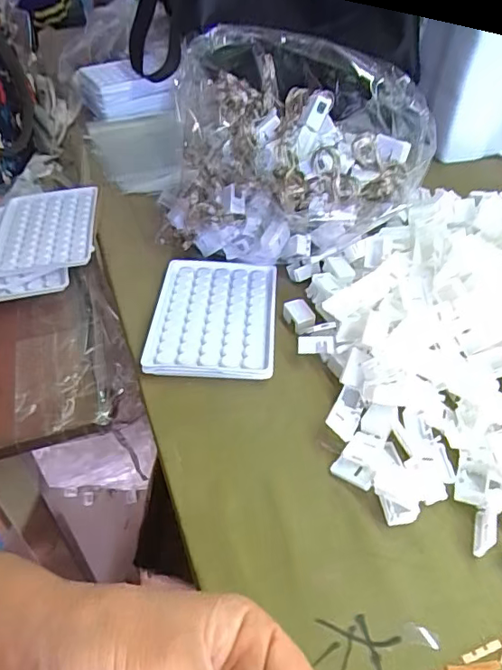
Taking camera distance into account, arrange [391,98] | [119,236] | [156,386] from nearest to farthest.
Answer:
[156,386], [391,98], [119,236]

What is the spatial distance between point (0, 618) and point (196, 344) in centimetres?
21.8

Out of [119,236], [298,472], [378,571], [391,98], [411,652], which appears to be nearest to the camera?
[411,652]

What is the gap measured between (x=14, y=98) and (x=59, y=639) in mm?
646

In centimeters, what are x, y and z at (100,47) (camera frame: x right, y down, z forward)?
(-21.6, -41.3, 75.9)

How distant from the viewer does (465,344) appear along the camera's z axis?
0.38 m

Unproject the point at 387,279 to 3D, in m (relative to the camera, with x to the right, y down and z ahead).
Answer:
(0.105, -0.042, 0.404)

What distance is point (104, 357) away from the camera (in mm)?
450

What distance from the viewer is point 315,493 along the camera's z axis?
1.050 ft

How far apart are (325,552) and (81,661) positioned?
0.15m

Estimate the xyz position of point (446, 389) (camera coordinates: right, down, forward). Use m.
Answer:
(0.131, 0.037, 0.353)

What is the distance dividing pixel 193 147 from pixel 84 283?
0.559 ft

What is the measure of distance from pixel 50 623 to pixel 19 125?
1.941ft

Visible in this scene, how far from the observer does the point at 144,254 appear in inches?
19.47

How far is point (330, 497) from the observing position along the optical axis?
319 millimetres

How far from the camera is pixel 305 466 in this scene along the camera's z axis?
1.088 ft

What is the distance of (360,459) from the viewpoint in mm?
319

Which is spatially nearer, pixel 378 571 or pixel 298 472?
pixel 378 571

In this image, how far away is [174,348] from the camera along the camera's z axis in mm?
391

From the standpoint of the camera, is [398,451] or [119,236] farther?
[119,236]

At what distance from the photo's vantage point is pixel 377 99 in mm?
426

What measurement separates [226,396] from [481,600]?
192 millimetres

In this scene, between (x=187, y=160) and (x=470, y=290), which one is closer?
(x=470, y=290)
